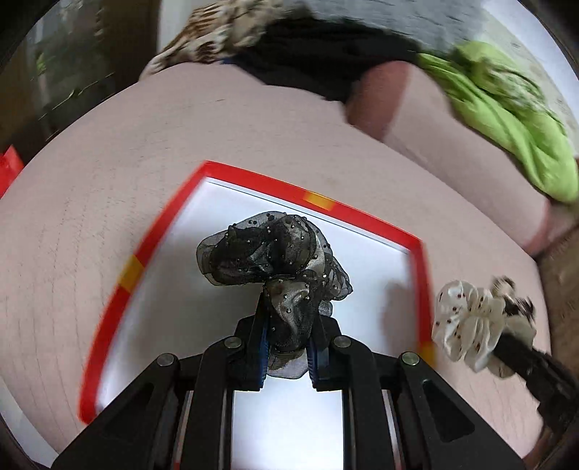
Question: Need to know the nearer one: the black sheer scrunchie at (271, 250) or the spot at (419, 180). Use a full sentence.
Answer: Measured from the camera, the closer of the black sheer scrunchie at (271, 250) and the spot at (419, 180) is the black sheer scrunchie at (271, 250).

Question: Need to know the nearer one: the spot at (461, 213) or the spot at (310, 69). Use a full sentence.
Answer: Measured from the camera, the closer of the spot at (461, 213) and the spot at (310, 69) is the spot at (461, 213).

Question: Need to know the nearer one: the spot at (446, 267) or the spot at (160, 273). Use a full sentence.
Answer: Measured from the camera, the closer of the spot at (446, 267) and the spot at (160, 273) is the spot at (160, 273).

